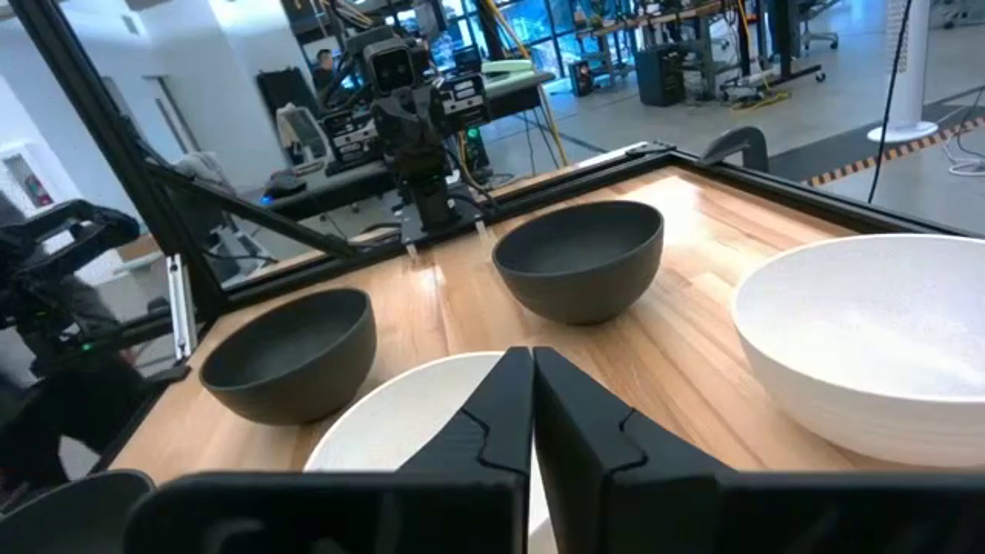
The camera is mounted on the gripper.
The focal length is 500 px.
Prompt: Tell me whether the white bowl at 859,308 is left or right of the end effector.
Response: Right.

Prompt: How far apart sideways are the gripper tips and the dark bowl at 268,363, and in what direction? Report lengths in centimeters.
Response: Left: 22.2 cm.

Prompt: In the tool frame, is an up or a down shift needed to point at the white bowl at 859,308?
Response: Down.

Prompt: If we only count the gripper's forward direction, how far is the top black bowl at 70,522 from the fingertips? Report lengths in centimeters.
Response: 14.5 cm.

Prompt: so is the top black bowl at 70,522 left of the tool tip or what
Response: Yes.

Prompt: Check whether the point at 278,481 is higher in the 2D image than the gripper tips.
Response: No.

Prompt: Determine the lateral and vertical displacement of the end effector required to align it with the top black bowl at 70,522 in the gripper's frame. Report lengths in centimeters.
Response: Left: 27.9 cm, down: 19.9 cm.

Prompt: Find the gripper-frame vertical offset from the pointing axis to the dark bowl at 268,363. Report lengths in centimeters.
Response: Down: 18.4 cm.

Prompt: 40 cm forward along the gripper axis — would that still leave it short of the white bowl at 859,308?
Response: No.

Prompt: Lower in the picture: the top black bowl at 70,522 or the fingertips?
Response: The top black bowl at 70,522.

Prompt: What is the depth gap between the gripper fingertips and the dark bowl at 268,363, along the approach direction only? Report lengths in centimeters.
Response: 31.9 cm.

